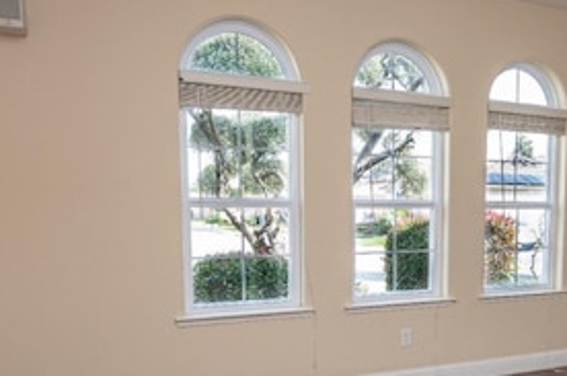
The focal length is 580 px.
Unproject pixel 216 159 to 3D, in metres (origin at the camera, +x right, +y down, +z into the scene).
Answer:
(-0.39, -0.16, 3.68)

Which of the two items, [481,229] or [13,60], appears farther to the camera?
[481,229]

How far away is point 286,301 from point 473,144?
177 cm

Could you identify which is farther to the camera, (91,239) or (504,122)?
(504,122)

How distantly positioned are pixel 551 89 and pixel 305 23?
6.97 feet

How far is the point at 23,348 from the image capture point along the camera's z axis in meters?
3.19

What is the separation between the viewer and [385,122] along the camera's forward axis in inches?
153

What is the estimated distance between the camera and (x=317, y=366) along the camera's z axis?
3.68 metres

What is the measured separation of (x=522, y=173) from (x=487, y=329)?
49.9 inches

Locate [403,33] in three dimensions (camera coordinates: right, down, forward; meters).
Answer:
(0.83, -1.01, 3.96)

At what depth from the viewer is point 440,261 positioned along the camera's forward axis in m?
4.05

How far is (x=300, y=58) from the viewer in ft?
12.2

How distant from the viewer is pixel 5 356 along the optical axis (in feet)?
10.4

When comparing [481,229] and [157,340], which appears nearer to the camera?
[157,340]

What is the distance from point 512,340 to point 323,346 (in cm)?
160

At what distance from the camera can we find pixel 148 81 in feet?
11.3

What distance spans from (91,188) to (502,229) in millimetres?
2952

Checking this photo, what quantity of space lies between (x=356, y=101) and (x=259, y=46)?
690mm

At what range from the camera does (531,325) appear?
14.0ft

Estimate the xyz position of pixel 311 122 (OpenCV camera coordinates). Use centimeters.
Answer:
(20, -40, 374)

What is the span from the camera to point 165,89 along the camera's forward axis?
3.48 metres
